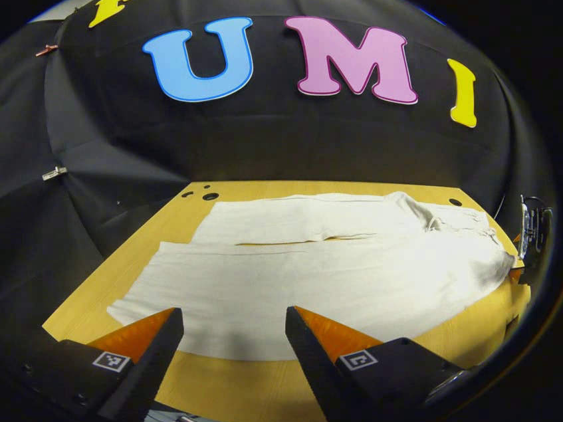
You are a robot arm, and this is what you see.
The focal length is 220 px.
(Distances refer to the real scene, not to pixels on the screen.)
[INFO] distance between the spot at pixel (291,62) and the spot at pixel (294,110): 15 cm
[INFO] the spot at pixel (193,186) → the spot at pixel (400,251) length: 67 cm
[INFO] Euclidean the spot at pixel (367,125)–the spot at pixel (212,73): 43 cm
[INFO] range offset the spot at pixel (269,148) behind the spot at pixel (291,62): 19 cm
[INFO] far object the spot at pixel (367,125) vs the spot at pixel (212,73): the spot at pixel (367,125)
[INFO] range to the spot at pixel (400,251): 37 cm
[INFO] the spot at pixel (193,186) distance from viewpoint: 70 cm
